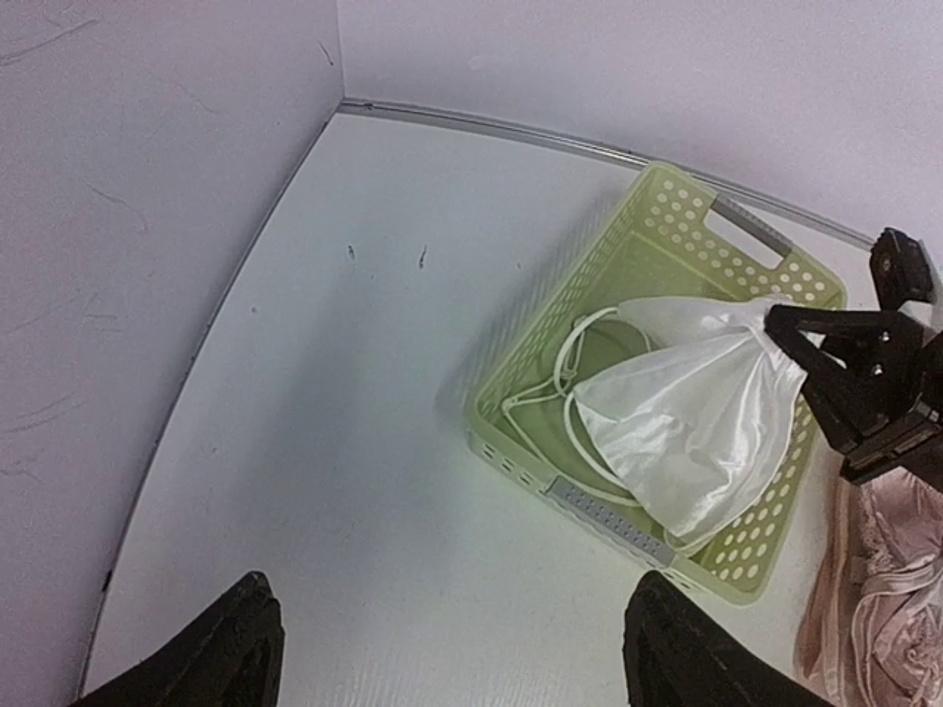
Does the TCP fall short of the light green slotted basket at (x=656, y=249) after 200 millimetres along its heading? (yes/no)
yes
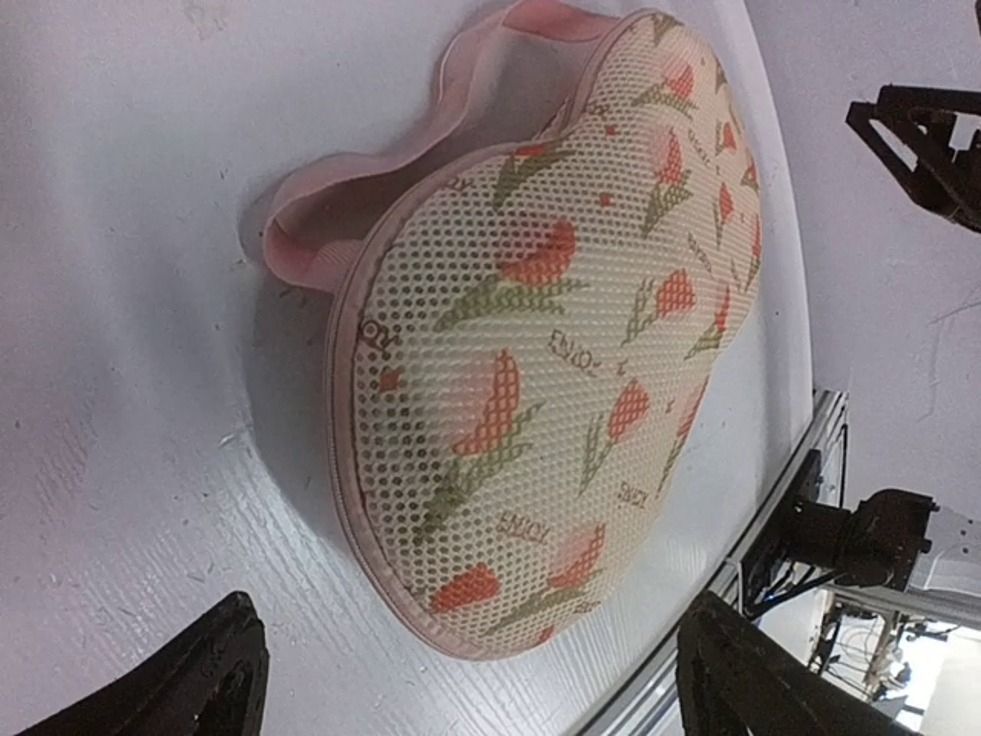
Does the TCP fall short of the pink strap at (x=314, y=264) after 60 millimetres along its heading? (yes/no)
yes
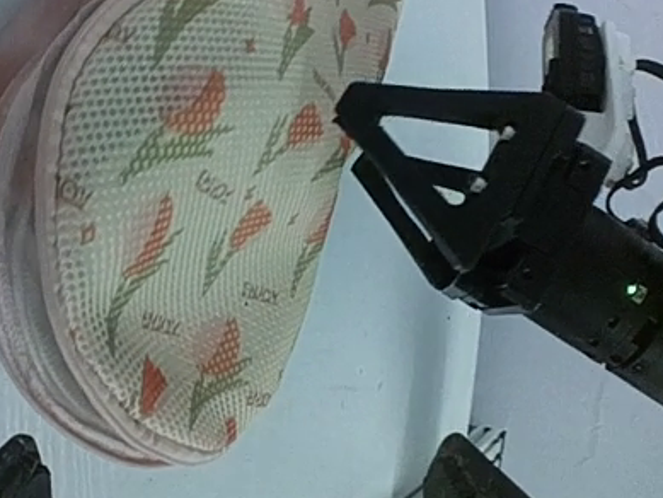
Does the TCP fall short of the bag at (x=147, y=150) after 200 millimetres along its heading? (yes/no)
no
